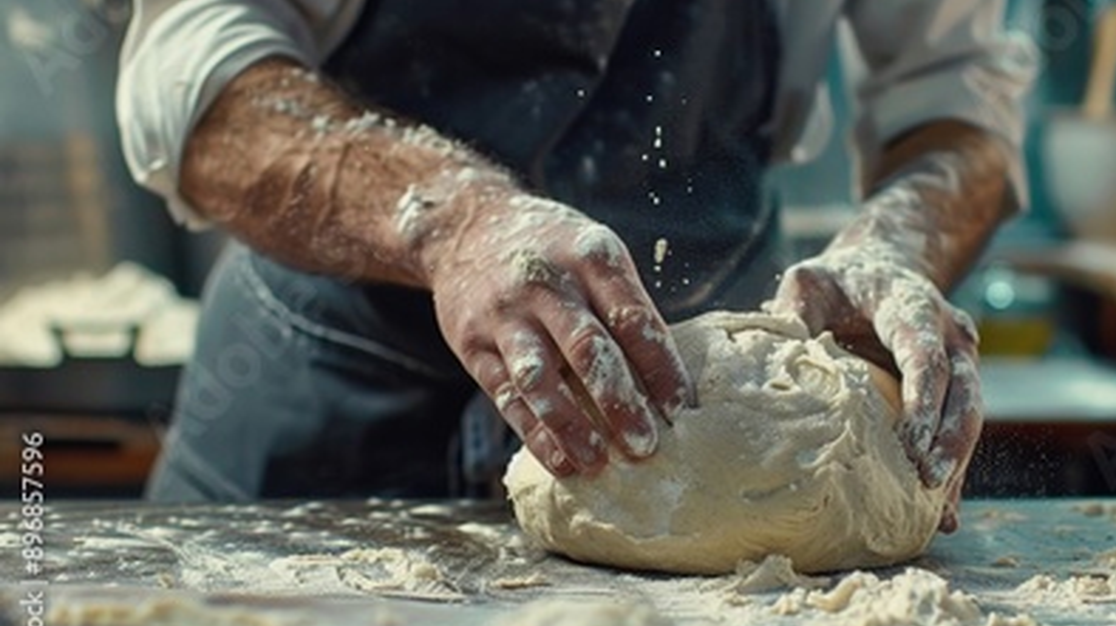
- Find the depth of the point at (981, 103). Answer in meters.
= 1.692
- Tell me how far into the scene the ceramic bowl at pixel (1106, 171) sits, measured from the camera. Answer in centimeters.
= 267.3
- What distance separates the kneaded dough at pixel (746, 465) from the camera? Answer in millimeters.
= 1297
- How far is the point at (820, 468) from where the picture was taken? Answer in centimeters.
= 129.9
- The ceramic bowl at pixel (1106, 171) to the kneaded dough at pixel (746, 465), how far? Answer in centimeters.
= 145.9
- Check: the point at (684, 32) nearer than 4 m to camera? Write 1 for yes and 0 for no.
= 1
